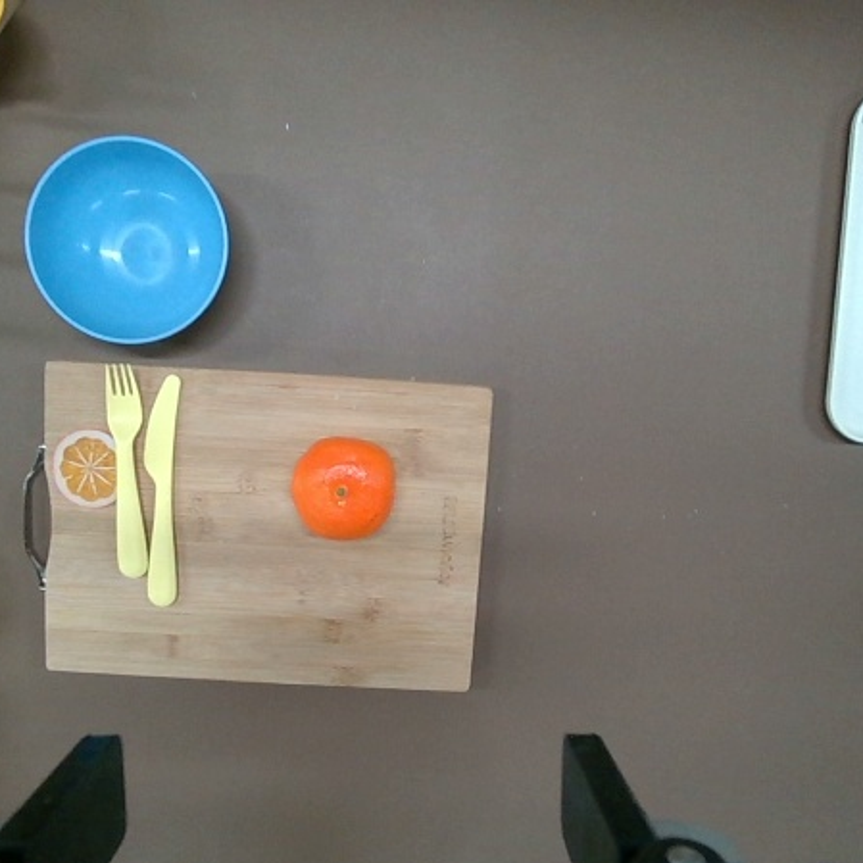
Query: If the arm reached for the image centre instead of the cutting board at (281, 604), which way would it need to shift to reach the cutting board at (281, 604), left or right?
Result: Left
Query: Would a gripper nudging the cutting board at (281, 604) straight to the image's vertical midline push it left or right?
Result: Right
